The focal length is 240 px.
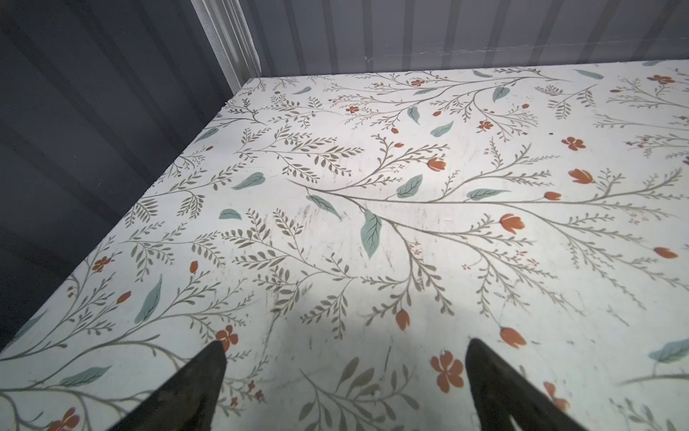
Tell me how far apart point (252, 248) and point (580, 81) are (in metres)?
0.37

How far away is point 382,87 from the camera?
1.017 feet

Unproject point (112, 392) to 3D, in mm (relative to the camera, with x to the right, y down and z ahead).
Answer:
(-134, 95, 138)

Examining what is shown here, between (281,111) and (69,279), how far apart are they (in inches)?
9.78

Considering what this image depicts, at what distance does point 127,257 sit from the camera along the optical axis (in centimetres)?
19.7

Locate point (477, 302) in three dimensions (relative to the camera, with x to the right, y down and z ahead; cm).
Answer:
(7.8, 4.8, 14.2)

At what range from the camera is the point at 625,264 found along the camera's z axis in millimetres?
143

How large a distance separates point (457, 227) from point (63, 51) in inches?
14.07

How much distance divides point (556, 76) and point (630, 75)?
6.5cm

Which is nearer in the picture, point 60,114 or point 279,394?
point 279,394

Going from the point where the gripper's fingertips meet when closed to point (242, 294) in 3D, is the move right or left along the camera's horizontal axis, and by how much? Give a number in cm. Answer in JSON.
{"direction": "left", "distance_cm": 6.9}

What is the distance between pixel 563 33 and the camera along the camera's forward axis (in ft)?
0.99

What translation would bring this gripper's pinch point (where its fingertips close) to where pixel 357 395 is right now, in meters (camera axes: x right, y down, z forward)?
(0.008, 0.035, 0.028)

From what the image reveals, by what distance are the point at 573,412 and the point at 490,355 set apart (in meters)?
0.07

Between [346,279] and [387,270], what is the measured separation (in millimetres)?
28

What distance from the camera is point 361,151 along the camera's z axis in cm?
23.9

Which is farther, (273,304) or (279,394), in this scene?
(273,304)

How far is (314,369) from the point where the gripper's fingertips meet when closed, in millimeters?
50

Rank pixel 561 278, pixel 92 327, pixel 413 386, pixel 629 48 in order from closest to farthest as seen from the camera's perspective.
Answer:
1. pixel 413 386
2. pixel 561 278
3. pixel 92 327
4. pixel 629 48

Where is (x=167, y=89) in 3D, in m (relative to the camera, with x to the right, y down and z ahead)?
(-0.223, -0.147, 0.303)

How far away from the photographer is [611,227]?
159 millimetres

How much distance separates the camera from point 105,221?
0.25m

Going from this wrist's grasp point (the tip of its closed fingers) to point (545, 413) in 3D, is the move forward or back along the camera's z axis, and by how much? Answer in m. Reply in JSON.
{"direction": "back", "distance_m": 0.034}

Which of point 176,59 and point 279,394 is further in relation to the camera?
point 176,59

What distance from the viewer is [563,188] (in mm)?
181

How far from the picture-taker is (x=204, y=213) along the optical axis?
21.6cm

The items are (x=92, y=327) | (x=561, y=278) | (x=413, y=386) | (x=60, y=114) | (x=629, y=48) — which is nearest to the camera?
(x=413, y=386)
